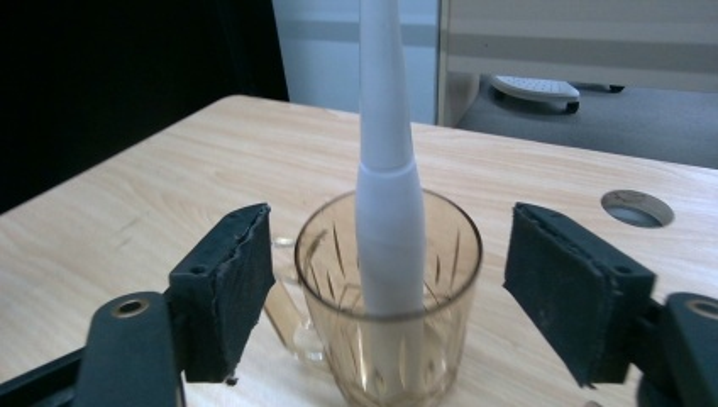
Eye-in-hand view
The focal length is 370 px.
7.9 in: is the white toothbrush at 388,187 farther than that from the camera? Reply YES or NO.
NO

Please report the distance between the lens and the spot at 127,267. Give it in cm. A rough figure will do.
30

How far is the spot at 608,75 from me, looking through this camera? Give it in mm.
1100

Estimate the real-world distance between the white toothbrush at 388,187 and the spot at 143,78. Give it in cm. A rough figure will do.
142

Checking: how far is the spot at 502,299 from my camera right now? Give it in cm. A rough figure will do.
24

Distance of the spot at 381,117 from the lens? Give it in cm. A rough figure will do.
10

